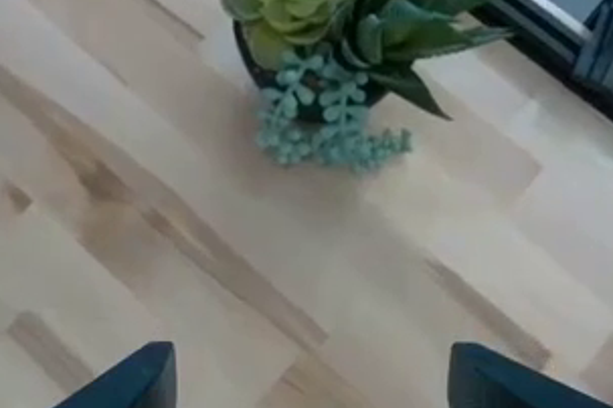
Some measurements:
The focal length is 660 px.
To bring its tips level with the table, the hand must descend 25.2 cm.
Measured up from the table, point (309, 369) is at 0.0 cm.
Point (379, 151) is 1.7 cm above the table.
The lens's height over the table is 36.2 cm.
